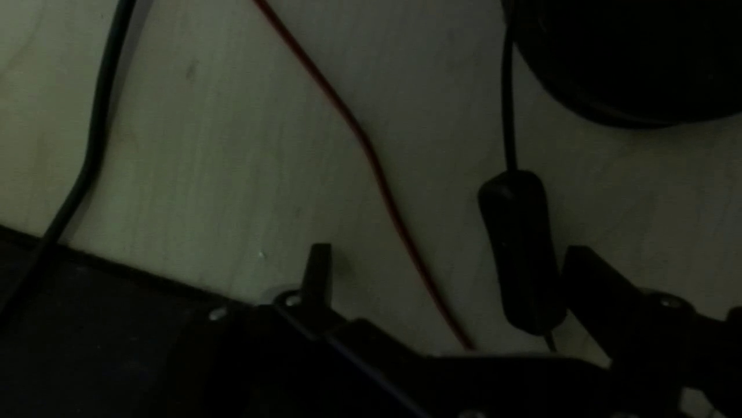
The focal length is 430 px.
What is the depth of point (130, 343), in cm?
15.9
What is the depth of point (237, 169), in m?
0.150
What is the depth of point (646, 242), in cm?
16.6
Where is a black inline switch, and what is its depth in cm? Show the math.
Location: (513, 208)
Opposite edges: (507, 171), (536, 334)
Size in pixels = √((536 − 507)² + (334 − 171)²) = 166 px
Physical size ≈ 6.0 cm
Depth = focal length × physical size / size in pixels = 430 × 6.0 / 166 = 15.5 cm
